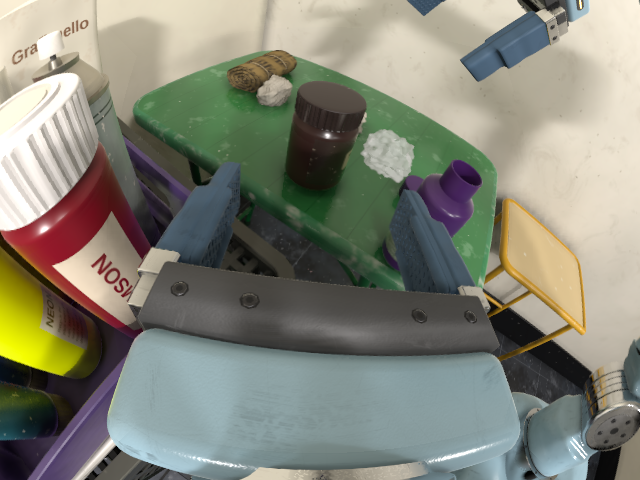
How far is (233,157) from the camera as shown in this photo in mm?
307

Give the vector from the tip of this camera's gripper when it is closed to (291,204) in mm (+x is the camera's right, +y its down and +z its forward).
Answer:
(-30, -13, 132)

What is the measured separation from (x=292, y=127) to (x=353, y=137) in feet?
0.200

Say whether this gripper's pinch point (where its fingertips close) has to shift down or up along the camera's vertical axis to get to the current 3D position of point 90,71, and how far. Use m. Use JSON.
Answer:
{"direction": "up", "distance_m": 0.073}

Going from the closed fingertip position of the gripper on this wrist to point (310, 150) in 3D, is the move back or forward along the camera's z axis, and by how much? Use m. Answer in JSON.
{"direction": "forward", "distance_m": 0.100}

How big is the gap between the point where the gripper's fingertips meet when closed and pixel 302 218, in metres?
0.127

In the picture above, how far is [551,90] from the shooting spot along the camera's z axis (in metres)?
0.366

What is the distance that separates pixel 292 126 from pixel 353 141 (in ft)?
0.205

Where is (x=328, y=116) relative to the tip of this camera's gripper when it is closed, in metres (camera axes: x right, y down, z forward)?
(0.007, -0.082, 0.067)

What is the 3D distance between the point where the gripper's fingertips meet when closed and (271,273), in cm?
14.6

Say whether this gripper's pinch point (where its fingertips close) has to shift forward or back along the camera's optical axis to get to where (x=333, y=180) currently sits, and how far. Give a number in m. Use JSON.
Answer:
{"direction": "forward", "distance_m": 0.139}

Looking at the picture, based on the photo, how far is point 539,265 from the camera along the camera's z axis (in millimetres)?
467

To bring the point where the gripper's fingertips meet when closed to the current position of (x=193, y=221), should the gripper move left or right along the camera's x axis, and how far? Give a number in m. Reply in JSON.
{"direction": "left", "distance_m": 0.047}

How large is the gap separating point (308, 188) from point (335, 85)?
116mm

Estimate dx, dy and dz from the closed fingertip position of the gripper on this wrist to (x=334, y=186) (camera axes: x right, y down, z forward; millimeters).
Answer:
(17, -38, 161)

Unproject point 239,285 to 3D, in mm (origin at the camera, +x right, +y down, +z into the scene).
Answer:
(-20, 11, 64)

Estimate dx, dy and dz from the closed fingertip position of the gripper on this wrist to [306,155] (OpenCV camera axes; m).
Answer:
(-0.013, -0.058, 0.107)

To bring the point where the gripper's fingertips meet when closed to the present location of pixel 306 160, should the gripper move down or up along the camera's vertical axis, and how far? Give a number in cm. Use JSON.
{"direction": "up", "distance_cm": 5.5}

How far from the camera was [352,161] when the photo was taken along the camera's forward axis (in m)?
0.346

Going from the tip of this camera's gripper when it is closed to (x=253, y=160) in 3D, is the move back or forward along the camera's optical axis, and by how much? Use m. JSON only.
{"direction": "forward", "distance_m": 0.159}
